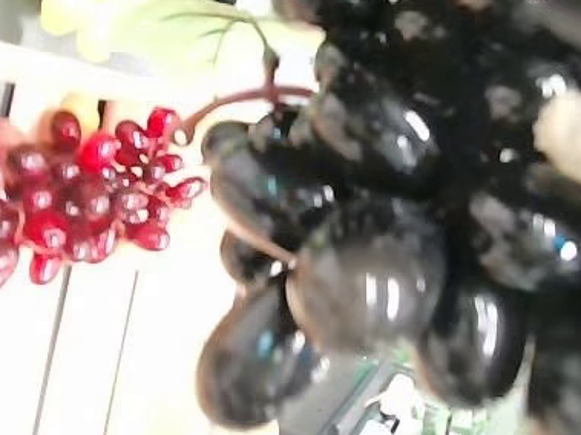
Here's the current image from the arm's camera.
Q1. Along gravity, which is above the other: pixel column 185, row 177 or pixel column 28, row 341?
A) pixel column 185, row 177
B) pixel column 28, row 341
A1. A) pixel column 185, row 177

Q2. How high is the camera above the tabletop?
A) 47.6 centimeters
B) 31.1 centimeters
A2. B) 31.1 centimeters

